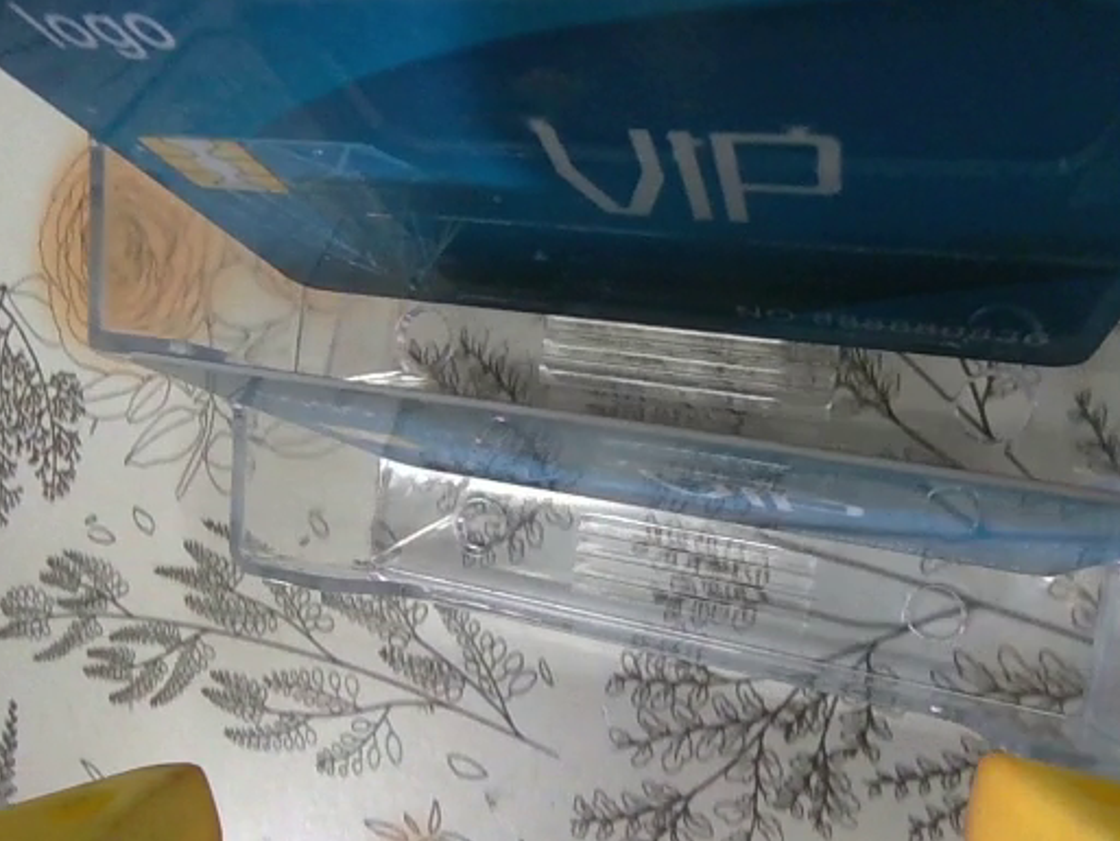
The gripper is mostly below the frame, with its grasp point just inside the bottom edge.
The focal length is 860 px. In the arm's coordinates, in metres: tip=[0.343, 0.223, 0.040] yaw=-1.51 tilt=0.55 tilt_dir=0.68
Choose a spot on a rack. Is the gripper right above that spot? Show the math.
Rack: pixel (708, 577)
Spot straight below the gripper: (655, 735)
Gap right in the image ≈ 0.007 m
Gap up in the image ≈ 0.022 m
Image right, in the arm's axes = (cos(yaw), sin(yaw)) = (cos(-1.51), sin(-1.51)) = (0.061, -0.998)
Image up, in the arm's axes = (-sin(yaw), cos(yaw)) = (0.998, 0.061)
Move = gap right * image right + gap up * image up = 0.007 * (0.061, -0.998) + 0.022 * (0.998, 0.061) = (0.022, -0.006) m
Goal = tip + move = (0.343, 0.223) + (0.022, -0.006) = (0.365, 0.217) m
Distance to move = sqrt(0.022^2 + (-0.006)^2) = 0.023 m
Lined up (within 0.02 m)? 0.023 >= 0.02, so no
